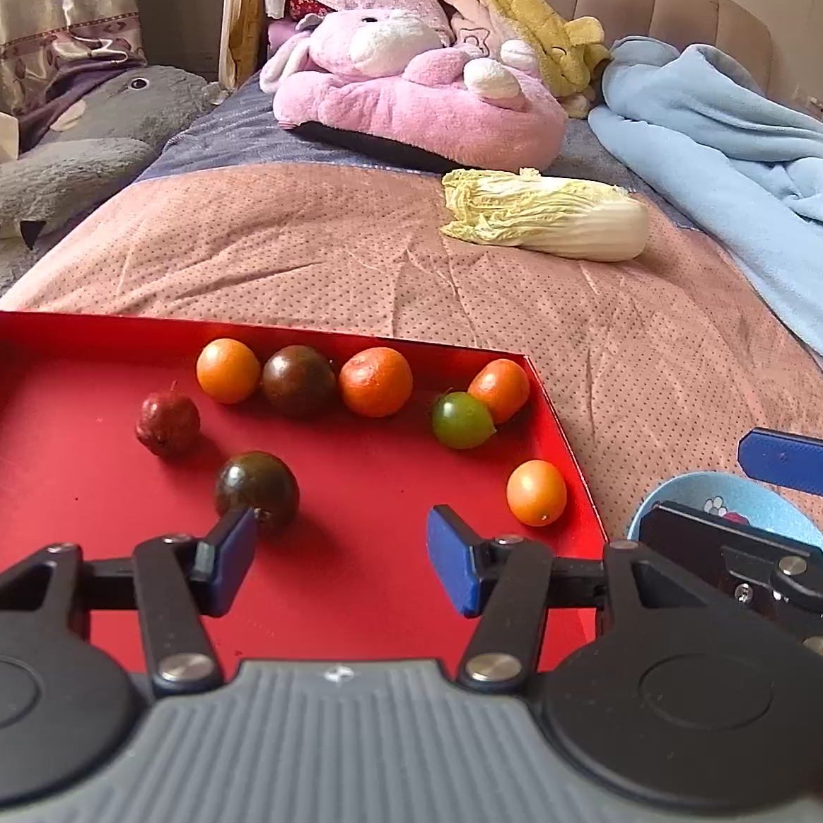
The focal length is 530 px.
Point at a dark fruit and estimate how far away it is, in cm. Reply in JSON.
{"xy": [257, 489], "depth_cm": 21.1}
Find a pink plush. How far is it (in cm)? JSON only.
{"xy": [418, 109], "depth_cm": 51.3}
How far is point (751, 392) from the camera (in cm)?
33.9
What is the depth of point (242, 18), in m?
1.064
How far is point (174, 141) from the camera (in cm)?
65.6
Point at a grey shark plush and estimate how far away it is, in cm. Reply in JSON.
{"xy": [51, 180], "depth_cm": 66.6}
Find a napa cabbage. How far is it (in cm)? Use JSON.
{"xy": [546, 223], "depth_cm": 44.0}
